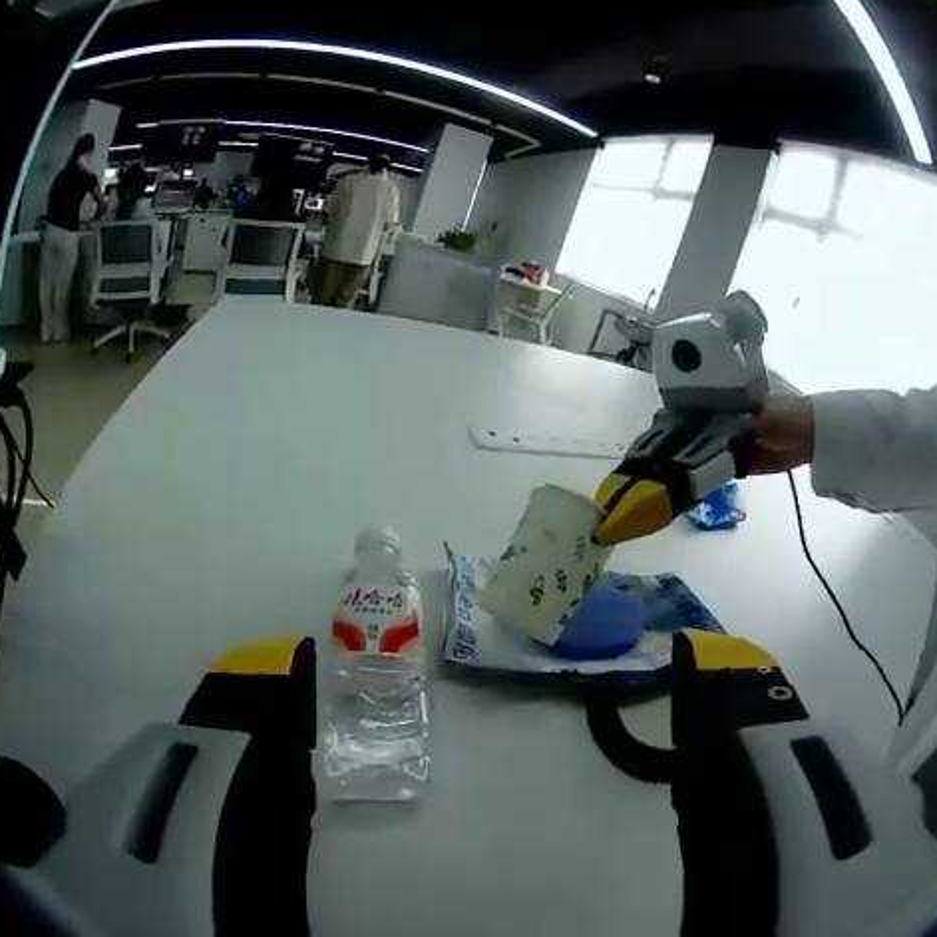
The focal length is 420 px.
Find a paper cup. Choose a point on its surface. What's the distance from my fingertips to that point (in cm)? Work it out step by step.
Where the fingertips would meet: at (485, 616), depth: about 12.4 cm
Paper cup: at (550, 567), depth: about 22.9 cm
Ahead = object depth - fingertip depth = 22.9 - 12.4 = 10.5 cm
Right of the fingertips: about 3.4 cm
Down from the fingertips: about 1.3 cm
Total distance = sqrt(ahead^2 + right^2 + down^2) = sqrt(10.5^2 + 3.4^2 + 1.3^2) = 11.1 cm
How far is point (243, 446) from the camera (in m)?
0.366
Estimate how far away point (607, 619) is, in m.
0.290
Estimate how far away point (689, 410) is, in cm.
27.6
